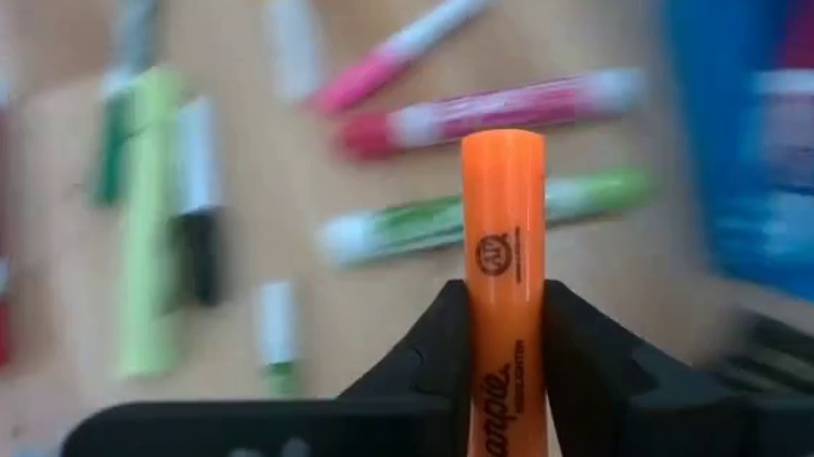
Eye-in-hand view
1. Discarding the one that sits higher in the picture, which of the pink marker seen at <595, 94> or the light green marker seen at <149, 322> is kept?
The light green marker
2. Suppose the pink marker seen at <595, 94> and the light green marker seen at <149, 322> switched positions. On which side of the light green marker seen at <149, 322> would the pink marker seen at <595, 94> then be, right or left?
Left
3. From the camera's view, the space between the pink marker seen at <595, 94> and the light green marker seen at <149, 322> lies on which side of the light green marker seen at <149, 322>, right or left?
Right
